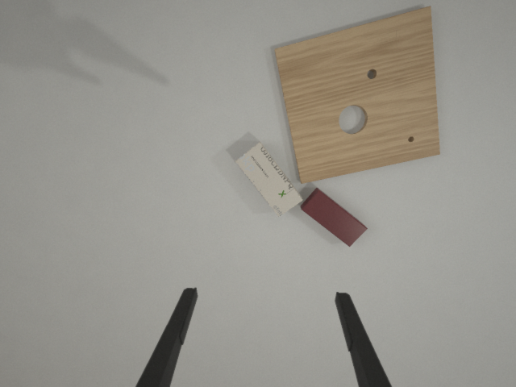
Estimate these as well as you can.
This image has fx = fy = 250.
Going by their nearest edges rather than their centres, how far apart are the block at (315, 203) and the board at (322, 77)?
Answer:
1.0 centimetres
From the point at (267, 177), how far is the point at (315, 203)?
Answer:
6.7 centimetres
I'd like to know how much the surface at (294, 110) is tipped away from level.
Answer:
0°
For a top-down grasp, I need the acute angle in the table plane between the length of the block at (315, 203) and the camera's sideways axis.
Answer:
38°
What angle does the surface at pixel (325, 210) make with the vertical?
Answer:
90°
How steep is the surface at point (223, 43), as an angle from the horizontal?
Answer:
0°
